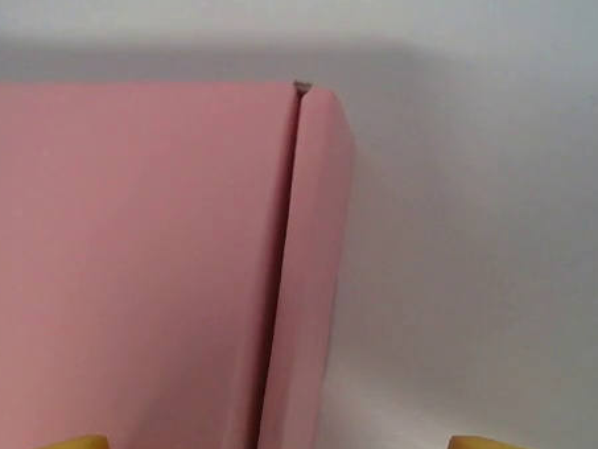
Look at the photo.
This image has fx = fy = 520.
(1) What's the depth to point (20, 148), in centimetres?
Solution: It's about 11.2 cm away.
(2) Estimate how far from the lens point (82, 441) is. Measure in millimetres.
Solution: The camera is 82 mm from point (82, 441).
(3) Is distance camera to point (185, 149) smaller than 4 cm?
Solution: no
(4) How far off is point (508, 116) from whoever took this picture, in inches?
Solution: The camera is 5.0 in from point (508, 116).
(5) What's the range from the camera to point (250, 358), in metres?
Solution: Estimated at 0.090 m.
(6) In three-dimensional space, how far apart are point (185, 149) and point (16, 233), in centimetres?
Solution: About 4.2 cm apart.
